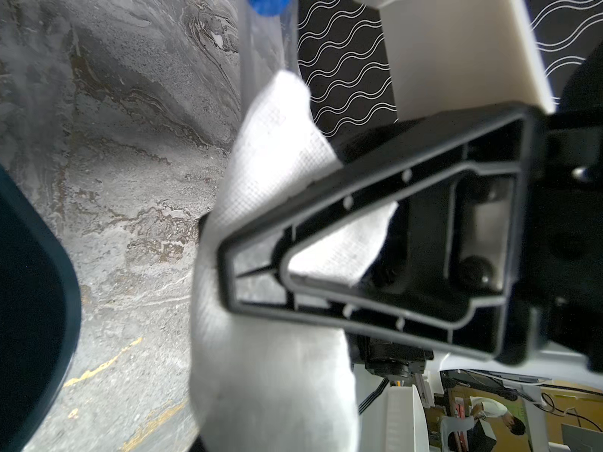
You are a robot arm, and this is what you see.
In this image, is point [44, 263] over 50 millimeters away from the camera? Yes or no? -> yes
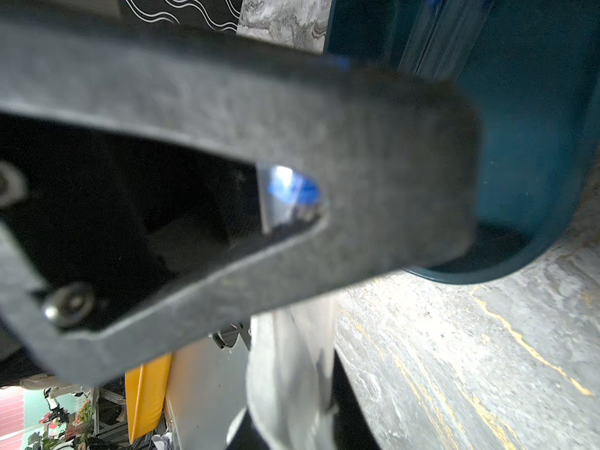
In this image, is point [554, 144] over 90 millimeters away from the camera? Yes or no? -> yes
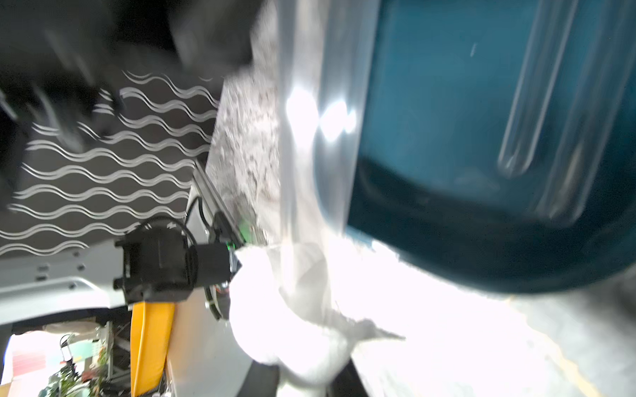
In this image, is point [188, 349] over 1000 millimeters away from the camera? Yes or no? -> no
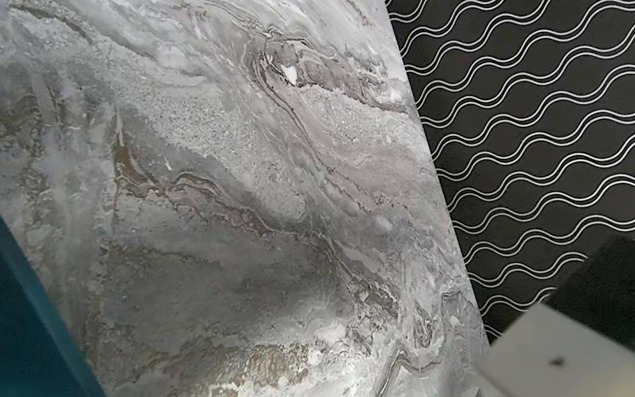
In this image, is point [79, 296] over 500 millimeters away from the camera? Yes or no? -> no
